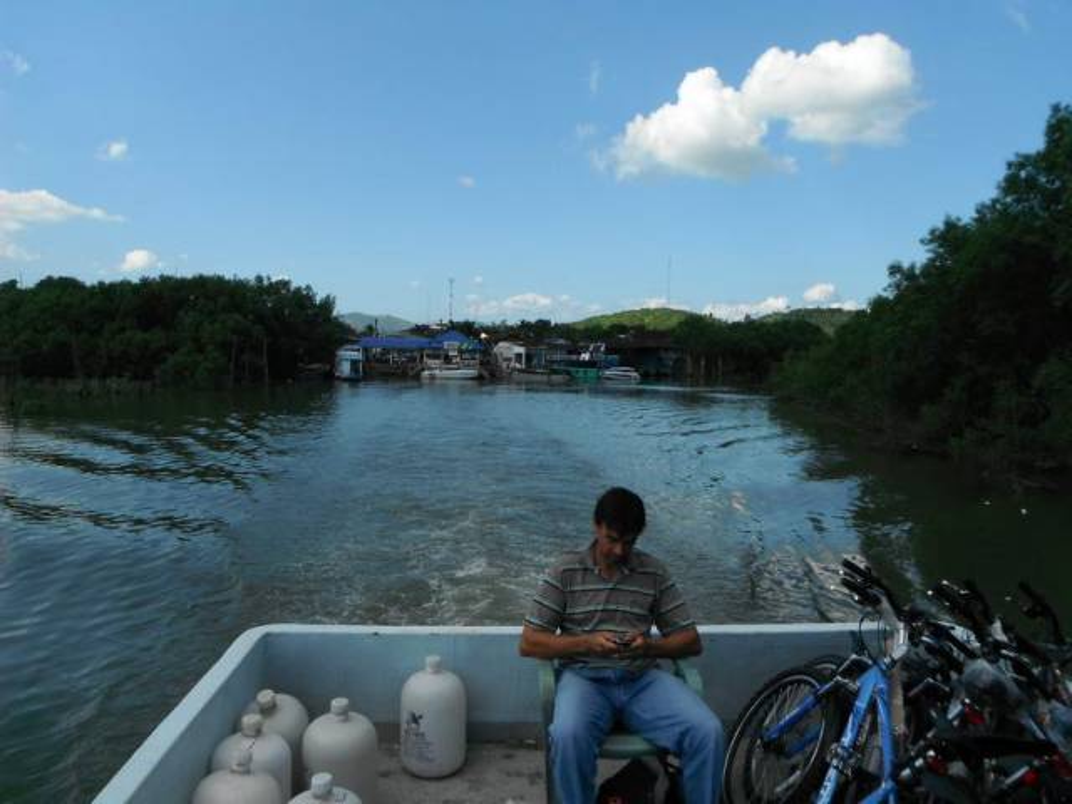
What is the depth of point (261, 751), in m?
2.842
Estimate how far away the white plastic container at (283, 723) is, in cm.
313.3
